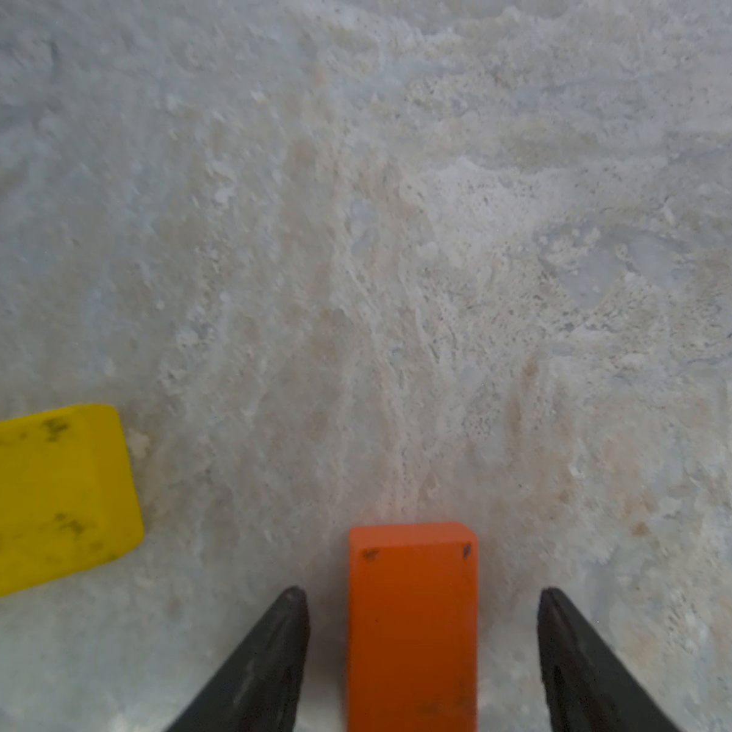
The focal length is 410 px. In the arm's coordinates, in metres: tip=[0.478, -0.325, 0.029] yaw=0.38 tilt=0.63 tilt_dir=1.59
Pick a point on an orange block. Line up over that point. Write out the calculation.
Orange block: pixel (412, 634)
Going straight down, the gripper lands at: (425, 604)
Gap right in the picture ≈ -0.005 m
Gap up in the picture ≈ -0.004 m
Picture right, in the arm's axes = (cos(yaw), sin(yaw)) = (cos(0.38), sin(0.38)) = (0.929, 0.371)
Picture up, in the arm's axes = (-sin(yaw), cos(yaw)) = (-0.371, 0.929)
Move = gap right × picture right + gap up × picture up = -0.005 × (0.929, 0.371) + (-0.004) × (-0.371, 0.929) = (-0.003, -0.006) m
Target = tip + move = (0.478, -0.325) + (-0.003, -0.006) = (0.475, -0.331) m
Length of the move = √((-0.003)² + (-0.006)²) = 0.007 m
Lined up before the move (within 0.02 m)? 0.007 < 0.02, so yes
